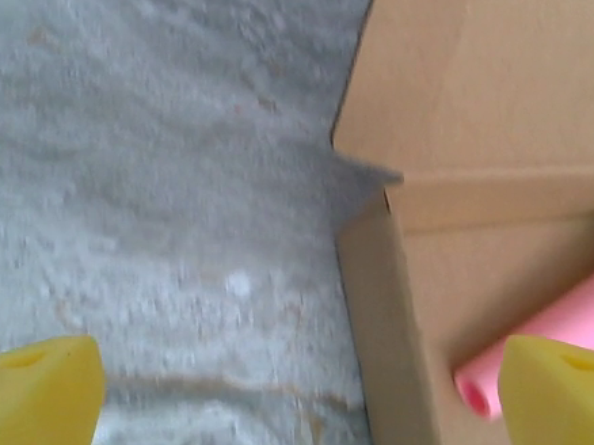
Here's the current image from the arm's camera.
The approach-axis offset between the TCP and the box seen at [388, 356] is 3 inches.
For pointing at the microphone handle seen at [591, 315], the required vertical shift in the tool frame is down.
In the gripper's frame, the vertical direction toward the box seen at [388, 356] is down.
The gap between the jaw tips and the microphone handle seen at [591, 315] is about 8 inches.
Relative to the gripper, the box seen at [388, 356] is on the right.
